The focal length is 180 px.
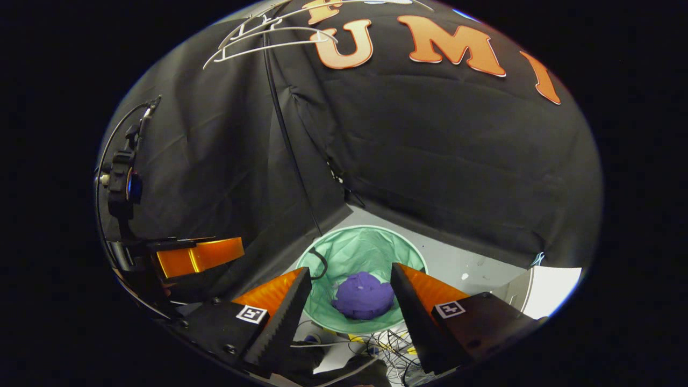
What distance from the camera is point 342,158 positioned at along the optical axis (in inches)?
43.57

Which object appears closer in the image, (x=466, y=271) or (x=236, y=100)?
(x=236, y=100)

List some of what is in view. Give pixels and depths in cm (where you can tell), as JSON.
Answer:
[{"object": "round green mesh hamper", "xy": [359, 245]}, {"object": "white sheet", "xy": [551, 293]}, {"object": "thin black stand pole", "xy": [287, 139], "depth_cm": 74.9}, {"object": "crumpled purple garment", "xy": [364, 302]}]

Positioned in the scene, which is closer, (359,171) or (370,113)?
(370,113)

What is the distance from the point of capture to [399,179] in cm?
95.4

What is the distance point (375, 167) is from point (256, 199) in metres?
0.772

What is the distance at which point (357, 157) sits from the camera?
1.019 m

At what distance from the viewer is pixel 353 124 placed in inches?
33.28

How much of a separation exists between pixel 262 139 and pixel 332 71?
1.836 feet

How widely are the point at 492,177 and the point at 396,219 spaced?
0.770 m

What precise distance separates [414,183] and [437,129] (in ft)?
1.250

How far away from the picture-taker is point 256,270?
3.586ft

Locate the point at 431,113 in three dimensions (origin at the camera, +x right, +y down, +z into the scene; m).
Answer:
(0.353, -0.391, 0.563)

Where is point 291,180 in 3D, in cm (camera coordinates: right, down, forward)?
(-35.2, -12.5, 107.7)

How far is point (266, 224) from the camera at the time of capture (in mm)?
1103

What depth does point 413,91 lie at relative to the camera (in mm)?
531

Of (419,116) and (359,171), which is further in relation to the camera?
(359,171)

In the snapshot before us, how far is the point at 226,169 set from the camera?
769 millimetres
